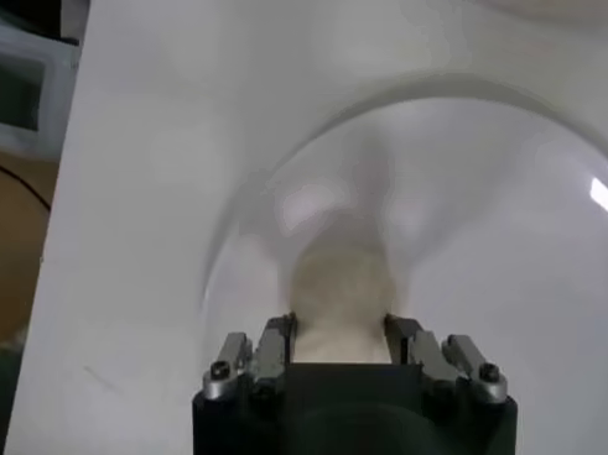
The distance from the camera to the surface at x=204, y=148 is 26.4cm.
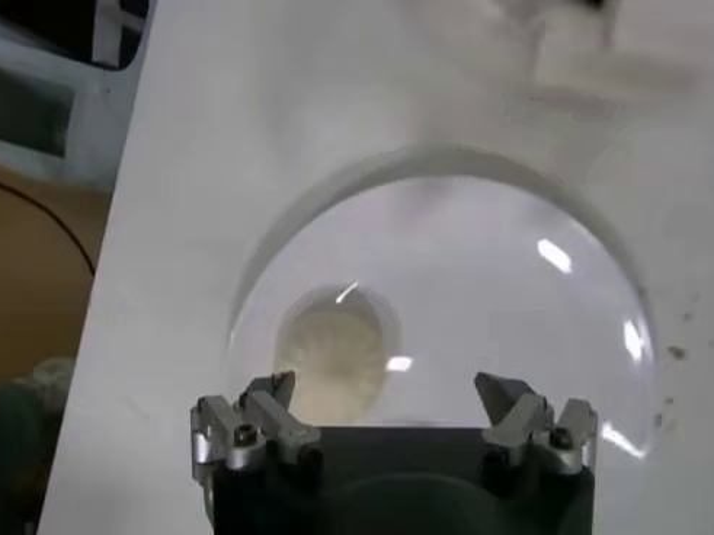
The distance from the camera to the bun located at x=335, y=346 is 33.9cm.
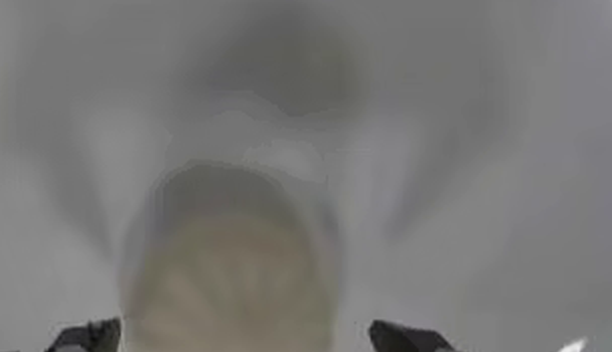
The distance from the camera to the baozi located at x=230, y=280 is 25.7cm.
